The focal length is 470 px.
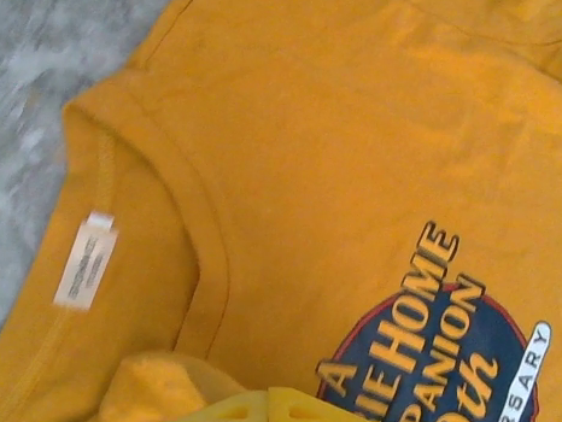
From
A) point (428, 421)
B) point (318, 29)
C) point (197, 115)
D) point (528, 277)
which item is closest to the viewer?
point (197, 115)

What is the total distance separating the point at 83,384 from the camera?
0.696 ft

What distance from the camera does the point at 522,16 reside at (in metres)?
0.298

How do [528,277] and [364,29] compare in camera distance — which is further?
[528,277]

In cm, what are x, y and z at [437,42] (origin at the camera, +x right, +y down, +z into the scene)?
(9.0, -9.7, 28.3)

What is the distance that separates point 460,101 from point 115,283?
0.221m

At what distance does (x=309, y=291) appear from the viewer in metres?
0.253

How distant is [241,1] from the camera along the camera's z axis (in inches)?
9.51

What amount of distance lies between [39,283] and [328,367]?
0.154 metres

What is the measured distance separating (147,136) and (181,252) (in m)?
0.057

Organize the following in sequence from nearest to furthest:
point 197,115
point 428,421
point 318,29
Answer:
point 197,115 < point 318,29 < point 428,421

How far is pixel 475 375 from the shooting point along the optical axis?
0.291 meters

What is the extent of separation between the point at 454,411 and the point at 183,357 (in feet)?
0.579

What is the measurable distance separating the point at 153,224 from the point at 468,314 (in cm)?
19.5

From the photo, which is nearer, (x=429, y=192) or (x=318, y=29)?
(x=318, y=29)

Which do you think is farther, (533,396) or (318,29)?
(533,396)

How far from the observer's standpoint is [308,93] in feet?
0.833

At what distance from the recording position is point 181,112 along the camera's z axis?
0.748 feet

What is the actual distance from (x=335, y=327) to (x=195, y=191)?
10.6cm

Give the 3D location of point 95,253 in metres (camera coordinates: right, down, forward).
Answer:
(-0.085, 0.020, 0.211)

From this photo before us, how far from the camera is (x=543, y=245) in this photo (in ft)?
1.020

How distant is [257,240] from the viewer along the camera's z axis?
0.796 feet

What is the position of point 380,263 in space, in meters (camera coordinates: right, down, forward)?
(0.056, 0.030, 0.269)
